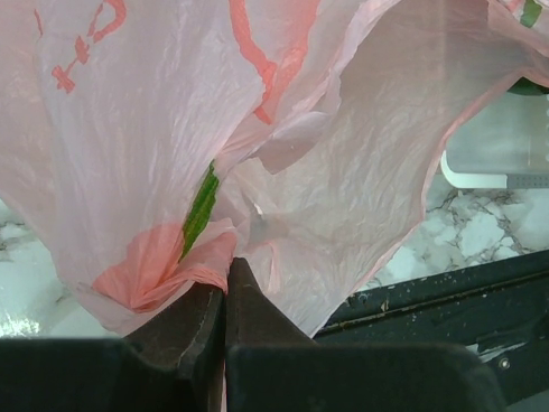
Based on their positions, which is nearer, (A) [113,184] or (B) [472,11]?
(A) [113,184]

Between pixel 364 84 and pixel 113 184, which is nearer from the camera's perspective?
pixel 113 184

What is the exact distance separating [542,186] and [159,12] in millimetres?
336

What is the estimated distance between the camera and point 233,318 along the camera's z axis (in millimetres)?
90

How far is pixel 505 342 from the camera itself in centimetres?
45.9

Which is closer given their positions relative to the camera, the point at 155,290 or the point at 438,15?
the point at 155,290

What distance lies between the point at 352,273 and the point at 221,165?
0.177 metres

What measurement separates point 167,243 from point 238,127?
1.44 inches

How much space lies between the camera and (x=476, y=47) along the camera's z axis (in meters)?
0.267

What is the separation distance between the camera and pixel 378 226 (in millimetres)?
295

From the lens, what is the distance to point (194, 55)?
121mm

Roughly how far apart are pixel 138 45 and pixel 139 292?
0.228ft

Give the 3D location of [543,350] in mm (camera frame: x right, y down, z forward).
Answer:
(288, 155, 481)

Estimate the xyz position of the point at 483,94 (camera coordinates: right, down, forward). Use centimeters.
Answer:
(13.1, -7.0, 28.3)

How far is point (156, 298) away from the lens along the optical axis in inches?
4.34

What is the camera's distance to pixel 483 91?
282 millimetres

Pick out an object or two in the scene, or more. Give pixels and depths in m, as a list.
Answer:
- bag (167, 94): 0.119 m

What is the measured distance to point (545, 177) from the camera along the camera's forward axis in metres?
0.354
